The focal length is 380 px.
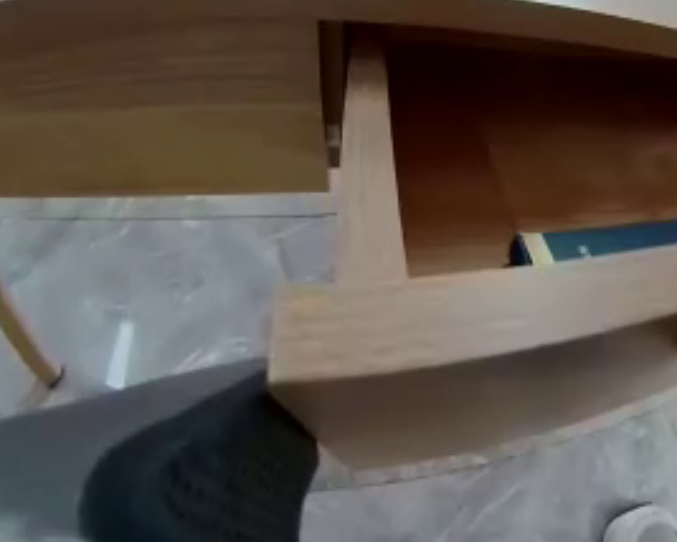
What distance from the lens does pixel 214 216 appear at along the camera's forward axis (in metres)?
0.655

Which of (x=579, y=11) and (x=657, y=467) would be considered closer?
(x=579, y=11)

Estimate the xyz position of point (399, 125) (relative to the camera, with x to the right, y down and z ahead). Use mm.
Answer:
(23, -60, 152)

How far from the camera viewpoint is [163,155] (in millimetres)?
214

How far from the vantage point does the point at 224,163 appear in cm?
21.7

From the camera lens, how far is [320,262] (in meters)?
0.594

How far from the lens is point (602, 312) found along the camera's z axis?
54mm

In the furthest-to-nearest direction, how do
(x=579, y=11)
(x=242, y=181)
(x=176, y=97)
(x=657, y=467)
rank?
1. (x=657, y=467)
2. (x=242, y=181)
3. (x=176, y=97)
4. (x=579, y=11)

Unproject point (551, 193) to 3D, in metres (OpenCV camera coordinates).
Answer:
(0.097, -0.033, 0.156)

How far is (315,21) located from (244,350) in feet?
1.457

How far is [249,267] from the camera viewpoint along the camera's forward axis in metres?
0.596

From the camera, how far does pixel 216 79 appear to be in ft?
0.563

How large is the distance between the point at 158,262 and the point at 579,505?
63.2 cm

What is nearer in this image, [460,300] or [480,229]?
[460,300]

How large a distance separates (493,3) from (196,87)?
0.460 ft

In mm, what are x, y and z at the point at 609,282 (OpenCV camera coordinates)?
(46, 5, 57)

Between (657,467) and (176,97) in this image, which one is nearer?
(176,97)

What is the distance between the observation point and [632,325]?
0.172 ft

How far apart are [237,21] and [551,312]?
0.162m

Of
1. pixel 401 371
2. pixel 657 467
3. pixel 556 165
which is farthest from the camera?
pixel 657 467

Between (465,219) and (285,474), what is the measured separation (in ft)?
0.325

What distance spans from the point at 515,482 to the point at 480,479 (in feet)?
0.130

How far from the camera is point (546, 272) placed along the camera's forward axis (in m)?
0.060
